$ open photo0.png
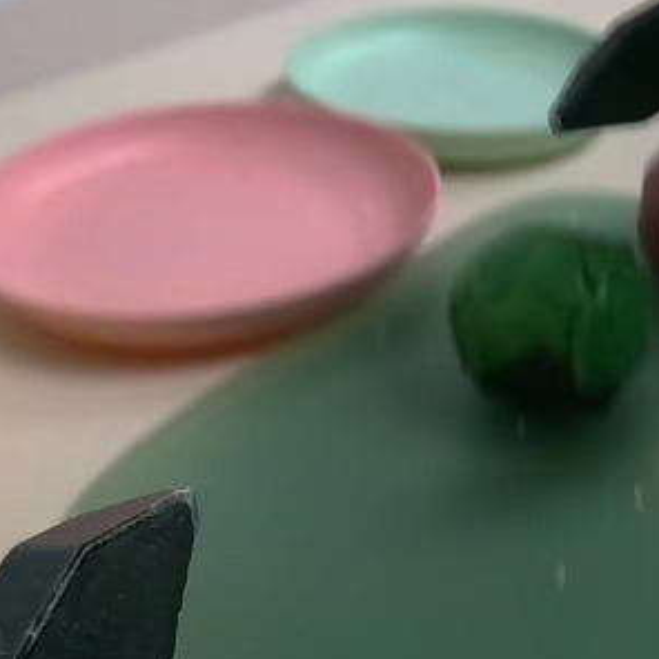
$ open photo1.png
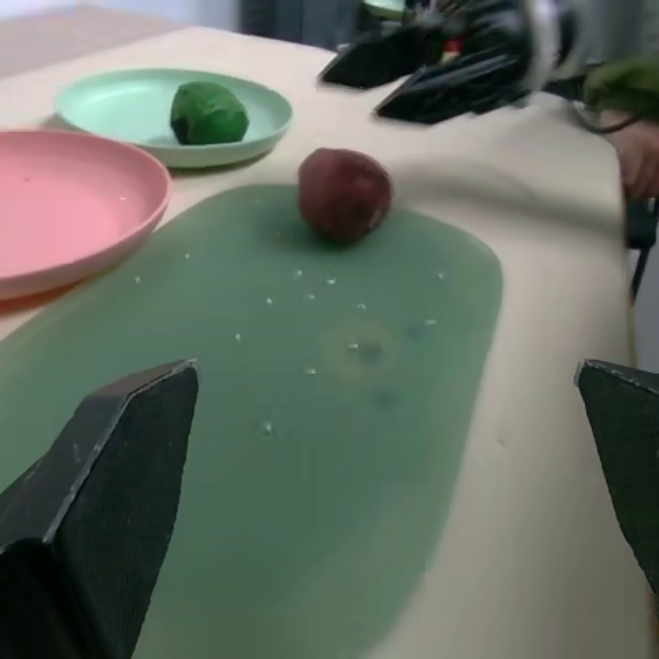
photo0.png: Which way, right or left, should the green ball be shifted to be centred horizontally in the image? left
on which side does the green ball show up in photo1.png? left
